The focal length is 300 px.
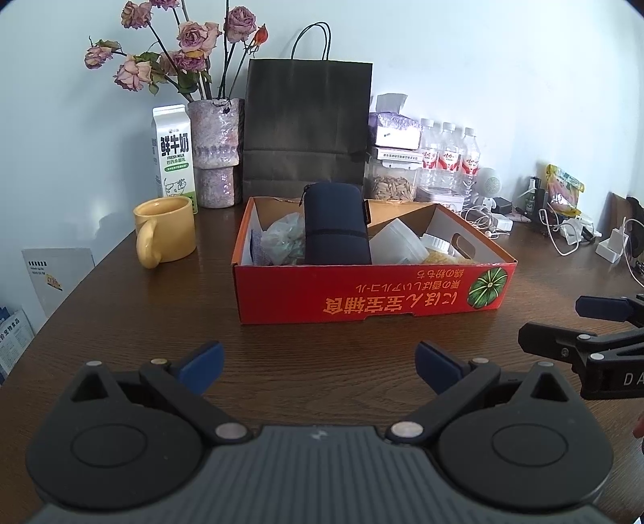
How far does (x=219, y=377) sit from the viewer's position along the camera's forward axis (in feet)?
0.788

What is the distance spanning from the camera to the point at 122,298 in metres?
0.325

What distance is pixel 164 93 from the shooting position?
0.575 metres

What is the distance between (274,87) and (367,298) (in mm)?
470

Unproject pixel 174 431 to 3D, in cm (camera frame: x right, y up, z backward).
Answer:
(-3.2, -3.6, -5.4)

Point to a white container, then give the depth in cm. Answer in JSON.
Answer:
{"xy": [399, 242], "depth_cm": 33.8}

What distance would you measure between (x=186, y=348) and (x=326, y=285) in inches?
5.93

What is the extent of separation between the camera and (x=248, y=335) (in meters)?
0.291

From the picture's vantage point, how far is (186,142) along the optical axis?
1.691 feet

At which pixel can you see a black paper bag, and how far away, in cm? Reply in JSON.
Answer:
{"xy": [308, 125], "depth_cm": 56.0}

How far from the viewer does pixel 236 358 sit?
26.3cm

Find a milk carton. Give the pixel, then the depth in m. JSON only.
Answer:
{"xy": [173, 153], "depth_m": 0.506}

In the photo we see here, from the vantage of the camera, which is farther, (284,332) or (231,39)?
(231,39)

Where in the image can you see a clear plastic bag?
(284, 240)

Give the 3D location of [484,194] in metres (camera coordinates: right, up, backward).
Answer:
(0.437, 0.198, -0.702)

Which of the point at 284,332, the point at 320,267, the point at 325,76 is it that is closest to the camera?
the point at 320,267

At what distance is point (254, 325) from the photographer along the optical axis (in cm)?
30.4

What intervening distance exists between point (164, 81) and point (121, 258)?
35.4 cm

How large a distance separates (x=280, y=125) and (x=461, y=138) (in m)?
0.451

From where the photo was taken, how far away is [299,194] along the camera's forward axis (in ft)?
2.040

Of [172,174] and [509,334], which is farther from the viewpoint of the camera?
[172,174]

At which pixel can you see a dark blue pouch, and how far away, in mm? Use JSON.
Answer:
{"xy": [336, 226], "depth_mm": 320}

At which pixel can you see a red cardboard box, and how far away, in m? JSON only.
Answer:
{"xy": [362, 294], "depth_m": 0.298}
